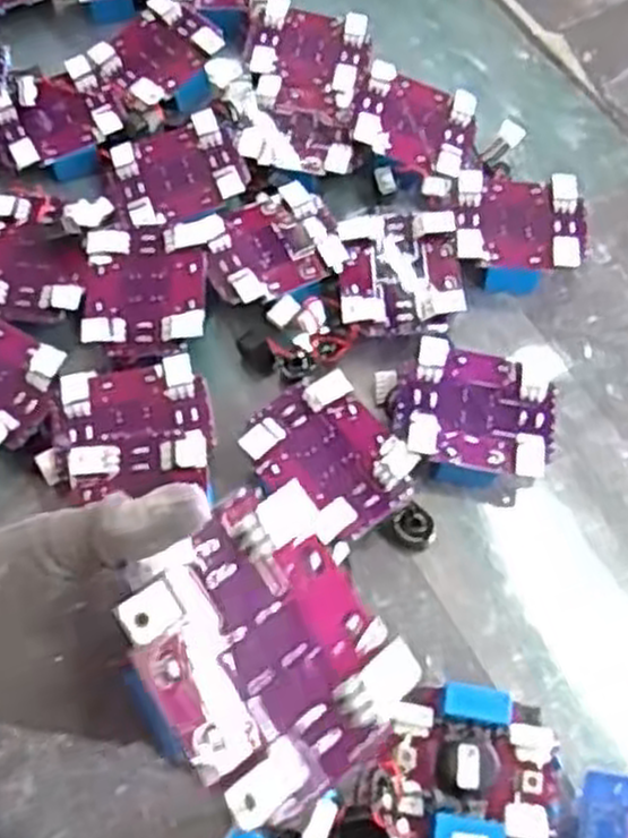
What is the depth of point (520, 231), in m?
0.64
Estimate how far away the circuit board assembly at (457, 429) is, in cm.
58.8
